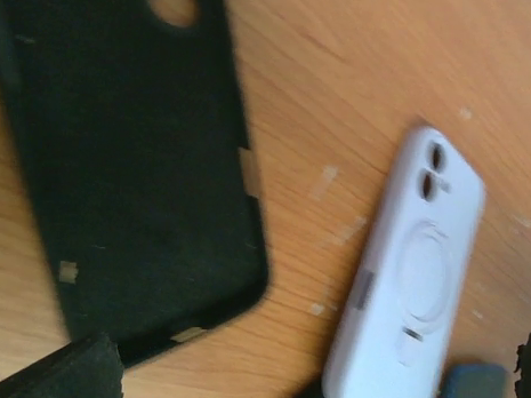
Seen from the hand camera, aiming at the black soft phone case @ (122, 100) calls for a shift up.
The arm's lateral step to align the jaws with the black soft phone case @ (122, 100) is 6.5 cm left.
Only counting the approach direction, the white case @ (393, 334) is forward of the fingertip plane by 9.5 cm.
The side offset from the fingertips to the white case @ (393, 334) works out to 3.6 cm right.
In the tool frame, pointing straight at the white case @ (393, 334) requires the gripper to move down.
